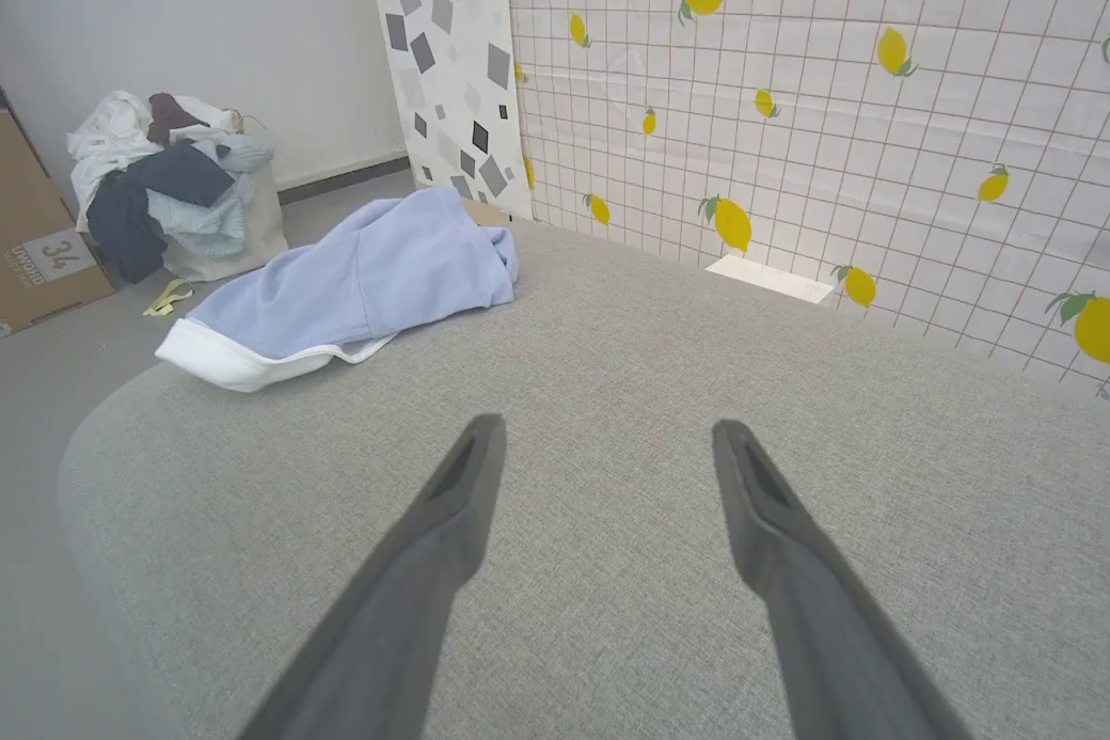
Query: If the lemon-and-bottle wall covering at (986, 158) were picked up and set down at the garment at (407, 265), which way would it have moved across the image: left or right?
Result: left
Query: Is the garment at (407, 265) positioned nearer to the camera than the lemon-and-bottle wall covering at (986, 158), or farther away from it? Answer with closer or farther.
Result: closer
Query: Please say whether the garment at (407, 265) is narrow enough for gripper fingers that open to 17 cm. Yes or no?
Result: yes
